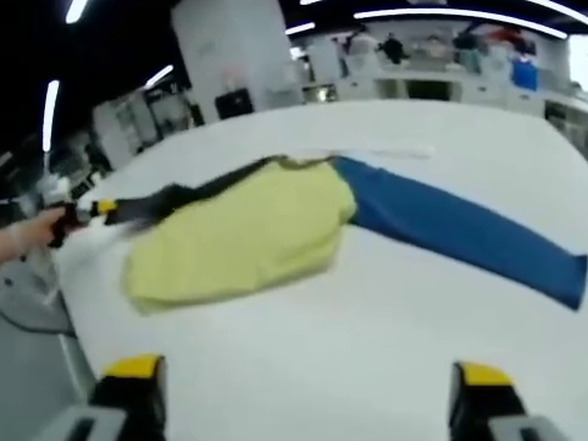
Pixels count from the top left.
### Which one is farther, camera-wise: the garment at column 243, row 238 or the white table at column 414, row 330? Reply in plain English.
The garment is farther.

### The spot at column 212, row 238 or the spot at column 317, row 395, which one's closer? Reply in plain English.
It's the spot at column 317, row 395.

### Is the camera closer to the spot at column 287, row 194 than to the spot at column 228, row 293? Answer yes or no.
no

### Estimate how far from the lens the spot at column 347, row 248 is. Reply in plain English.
Estimated at 28.1 cm.

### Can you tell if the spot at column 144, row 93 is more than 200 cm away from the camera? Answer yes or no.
yes

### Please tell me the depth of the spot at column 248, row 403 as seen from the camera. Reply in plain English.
16.1 cm from the camera.

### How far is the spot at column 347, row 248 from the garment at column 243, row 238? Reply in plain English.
My estimate is 13.5 cm.

